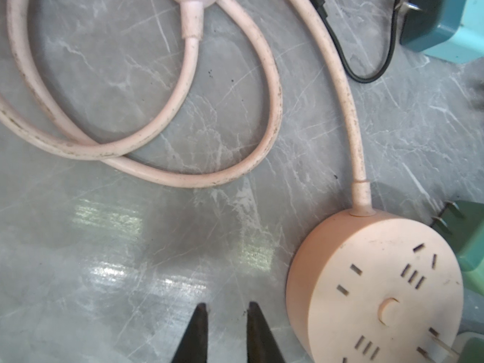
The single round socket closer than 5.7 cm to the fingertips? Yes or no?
No.
